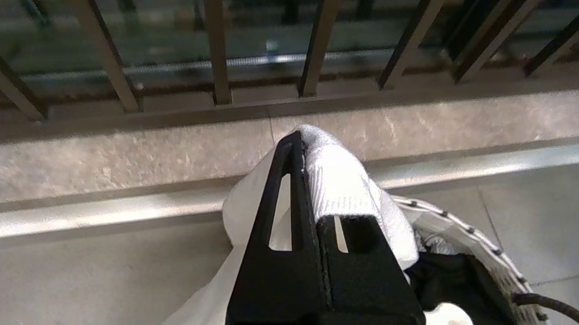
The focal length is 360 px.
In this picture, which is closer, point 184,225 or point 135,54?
point 135,54

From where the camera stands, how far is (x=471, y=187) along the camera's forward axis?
872 mm

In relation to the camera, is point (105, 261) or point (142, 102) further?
point (105, 261)

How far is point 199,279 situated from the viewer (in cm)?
74.5

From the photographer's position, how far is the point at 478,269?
1.583 feet

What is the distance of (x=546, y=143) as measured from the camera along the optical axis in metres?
0.653

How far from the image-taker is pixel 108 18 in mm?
438

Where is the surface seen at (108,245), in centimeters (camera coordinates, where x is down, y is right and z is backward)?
(17.6, -38.2, -75.0)

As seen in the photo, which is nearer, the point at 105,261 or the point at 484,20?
the point at 484,20

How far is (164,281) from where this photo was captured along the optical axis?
73.3 cm

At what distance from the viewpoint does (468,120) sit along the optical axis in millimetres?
634

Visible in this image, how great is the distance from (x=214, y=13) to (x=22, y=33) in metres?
0.249

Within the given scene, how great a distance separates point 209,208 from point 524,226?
2.339 feet

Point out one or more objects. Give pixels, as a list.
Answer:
- cloth (346,187)

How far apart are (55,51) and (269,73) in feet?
0.980

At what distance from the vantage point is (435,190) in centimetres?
85.2

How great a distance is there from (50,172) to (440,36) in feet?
2.093

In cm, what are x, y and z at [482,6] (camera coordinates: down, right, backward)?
(-22.3, 27.5, -52.5)
